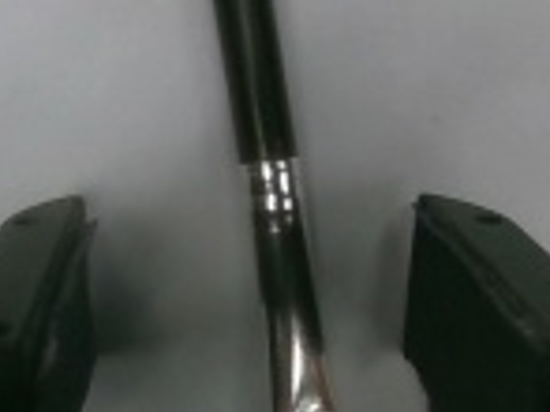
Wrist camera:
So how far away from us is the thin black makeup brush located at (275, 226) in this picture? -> About 106 mm
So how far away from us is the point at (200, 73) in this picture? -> About 104 mm
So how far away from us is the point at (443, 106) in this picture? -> About 109 mm
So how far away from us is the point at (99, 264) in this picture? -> About 106 mm
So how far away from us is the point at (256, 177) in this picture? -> About 106 mm
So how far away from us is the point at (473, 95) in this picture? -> About 110 mm
